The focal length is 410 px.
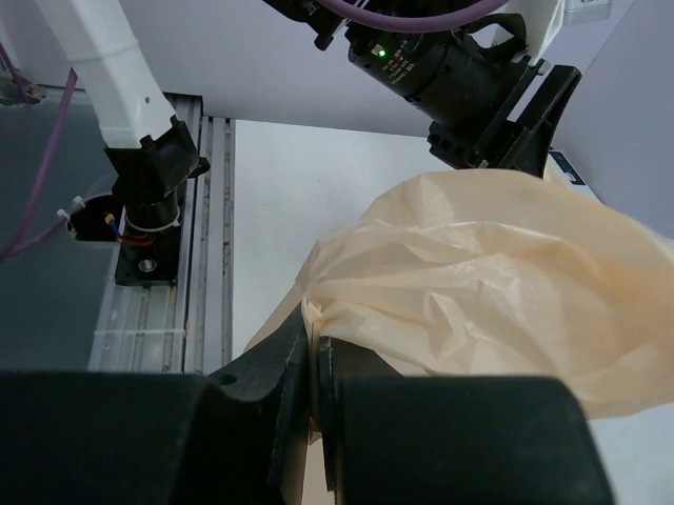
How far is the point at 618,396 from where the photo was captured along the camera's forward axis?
127 mm

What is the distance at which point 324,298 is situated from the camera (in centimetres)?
12.5

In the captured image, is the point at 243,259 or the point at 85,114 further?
the point at 85,114

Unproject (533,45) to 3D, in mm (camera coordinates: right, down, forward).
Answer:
(139, -152, 290)

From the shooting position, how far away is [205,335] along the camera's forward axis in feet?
1.535

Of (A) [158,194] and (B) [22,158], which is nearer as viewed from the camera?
(A) [158,194]

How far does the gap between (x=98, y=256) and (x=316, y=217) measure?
29.3 centimetres

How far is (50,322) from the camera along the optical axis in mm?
439

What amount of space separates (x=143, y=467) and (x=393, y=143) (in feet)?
2.629

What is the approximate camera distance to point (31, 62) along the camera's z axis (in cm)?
64.7

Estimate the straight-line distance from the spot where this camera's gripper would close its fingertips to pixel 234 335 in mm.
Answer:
348

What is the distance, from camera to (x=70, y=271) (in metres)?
0.482

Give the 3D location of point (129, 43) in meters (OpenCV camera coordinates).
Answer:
(-0.194, -0.200, 0.380)

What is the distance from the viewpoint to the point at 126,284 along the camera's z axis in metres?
0.482

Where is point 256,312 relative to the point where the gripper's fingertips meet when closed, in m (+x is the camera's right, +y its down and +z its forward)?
(-0.091, 0.049, 0.346)

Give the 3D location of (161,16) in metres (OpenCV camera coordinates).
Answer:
(-0.269, -0.372, 0.625)

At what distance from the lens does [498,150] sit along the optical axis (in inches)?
11.87

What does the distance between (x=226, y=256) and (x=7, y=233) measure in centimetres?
26.2

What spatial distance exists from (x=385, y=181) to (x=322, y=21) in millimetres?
454

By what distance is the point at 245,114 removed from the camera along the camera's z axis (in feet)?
2.536

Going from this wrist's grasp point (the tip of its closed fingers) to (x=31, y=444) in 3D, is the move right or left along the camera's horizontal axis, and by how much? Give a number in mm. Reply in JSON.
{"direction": "left", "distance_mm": 17}

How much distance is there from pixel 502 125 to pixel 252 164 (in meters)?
0.453

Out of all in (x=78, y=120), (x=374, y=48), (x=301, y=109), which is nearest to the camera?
(x=374, y=48)

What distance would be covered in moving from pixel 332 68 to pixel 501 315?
70.5cm

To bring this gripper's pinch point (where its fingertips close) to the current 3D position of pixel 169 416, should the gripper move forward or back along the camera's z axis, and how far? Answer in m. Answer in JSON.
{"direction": "back", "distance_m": 0.117}

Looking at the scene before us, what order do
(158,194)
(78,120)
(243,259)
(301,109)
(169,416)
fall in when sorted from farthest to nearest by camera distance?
1. (301,109)
2. (78,120)
3. (243,259)
4. (158,194)
5. (169,416)

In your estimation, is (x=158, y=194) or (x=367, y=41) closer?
(x=367, y=41)
